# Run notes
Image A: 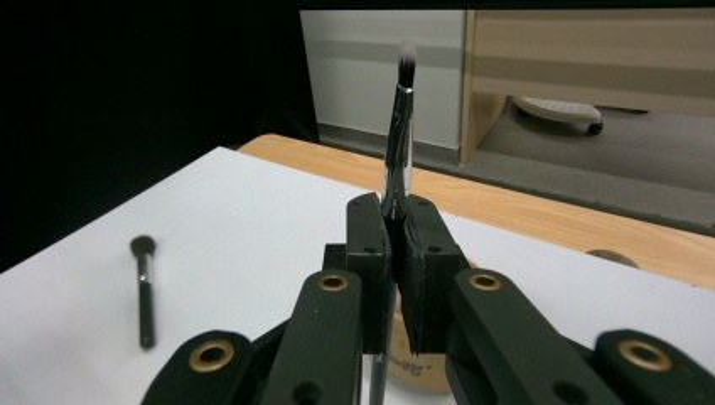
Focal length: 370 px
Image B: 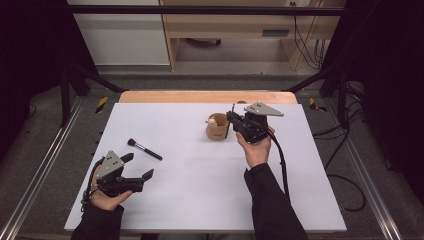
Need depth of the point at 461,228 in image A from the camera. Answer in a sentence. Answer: From where the picture was taken, the point at 461,228 in image A is about 37.8 cm away.
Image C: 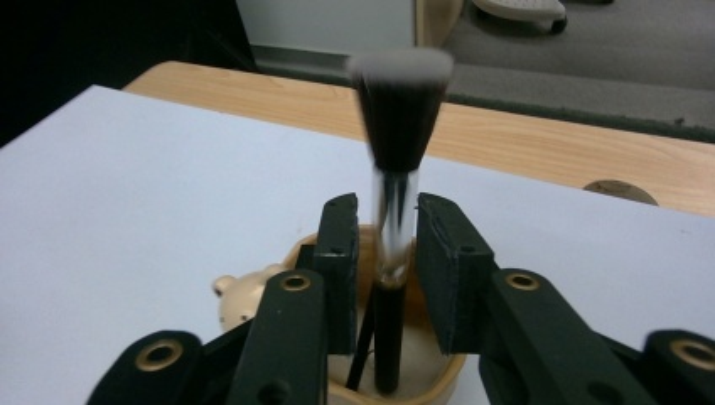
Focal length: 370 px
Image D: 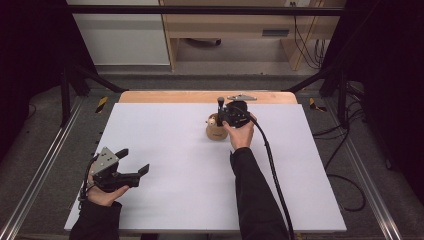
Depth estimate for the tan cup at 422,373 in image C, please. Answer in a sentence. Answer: The range from the camera to the tan cup at 422,373 in image C is 17.8 cm.
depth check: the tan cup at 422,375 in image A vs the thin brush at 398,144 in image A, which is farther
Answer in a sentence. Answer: Looking at the tan cup at 422,375 in image A and the thin brush at 398,144 in image A, the one further back is the tan cup.
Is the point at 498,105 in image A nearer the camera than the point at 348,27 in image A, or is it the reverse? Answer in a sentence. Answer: Of the point at 498,105 in image A and the point at 348,27 in image A, the one in front from the camera's view is the point at 348,27 in image A.
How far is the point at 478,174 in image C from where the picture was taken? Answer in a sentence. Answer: The camera is separated from the point at 478,174 in image C by 26.5 cm.
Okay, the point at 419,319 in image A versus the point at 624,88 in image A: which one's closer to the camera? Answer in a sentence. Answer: Comparing the point at 419,319 in image A and the point at 624,88 in image A, the smaller distance from the camera belongs to the point at 419,319 in image A.
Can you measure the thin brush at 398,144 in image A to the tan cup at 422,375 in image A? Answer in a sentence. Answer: distance from the thin brush at 398,144 in image A to the tan cup at 422,375 in image A is roughly 19.1 cm
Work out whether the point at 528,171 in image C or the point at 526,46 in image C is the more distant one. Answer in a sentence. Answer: In terms of distance to the camera, between the point at 528,171 in image C and the point at 526,46 in image C the larger belongs to the point at 526,46 in image C.
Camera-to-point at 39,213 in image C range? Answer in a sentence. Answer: The distance from the camera to the point at 39,213 in image C comes out to 30.2 cm.
